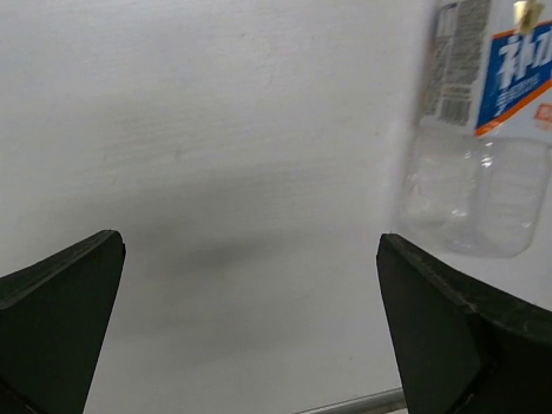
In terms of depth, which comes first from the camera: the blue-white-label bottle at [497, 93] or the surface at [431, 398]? It's the surface at [431, 398].
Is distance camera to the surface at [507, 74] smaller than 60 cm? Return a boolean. true
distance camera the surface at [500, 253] It's about 26.4 cm away.
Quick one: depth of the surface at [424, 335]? The depth is 11.0 cm.
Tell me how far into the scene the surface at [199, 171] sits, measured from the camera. The surface at [199, 171] sits about 27.5 cm away.
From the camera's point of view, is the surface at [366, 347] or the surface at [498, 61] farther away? Farther: the surface at [366, 347]
